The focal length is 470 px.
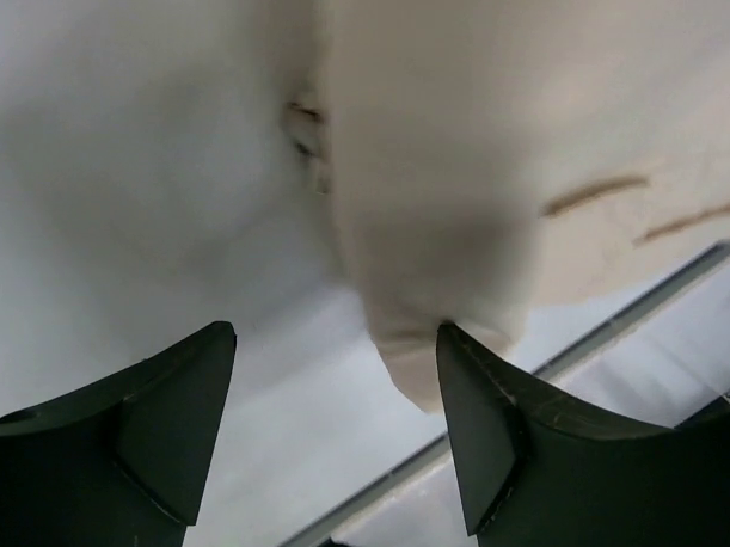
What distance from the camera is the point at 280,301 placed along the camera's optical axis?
171 mm

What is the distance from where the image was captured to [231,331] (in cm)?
14.8

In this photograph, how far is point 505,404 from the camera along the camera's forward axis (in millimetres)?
84

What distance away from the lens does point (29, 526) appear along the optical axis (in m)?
0.059

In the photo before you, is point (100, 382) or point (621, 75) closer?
point (100, 382)

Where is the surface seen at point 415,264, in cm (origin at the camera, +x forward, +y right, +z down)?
(14.8, 1.6, -0.3)

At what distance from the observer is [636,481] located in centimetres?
5.0

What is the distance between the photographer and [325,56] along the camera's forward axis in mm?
115

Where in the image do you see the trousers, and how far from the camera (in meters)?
(478, 170), 0.130 meters

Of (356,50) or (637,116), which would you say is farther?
(637,116)

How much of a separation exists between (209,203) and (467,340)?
0.266ft

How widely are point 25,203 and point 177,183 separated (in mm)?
36

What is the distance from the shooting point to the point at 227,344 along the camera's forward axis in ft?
0.470

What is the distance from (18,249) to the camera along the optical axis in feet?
0.381

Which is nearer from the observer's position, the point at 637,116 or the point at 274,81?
the point at 274,81

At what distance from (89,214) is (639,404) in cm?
57.2

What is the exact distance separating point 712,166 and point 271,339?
18.4 cm

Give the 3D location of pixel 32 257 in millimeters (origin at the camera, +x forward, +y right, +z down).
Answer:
(119, -87, -4)
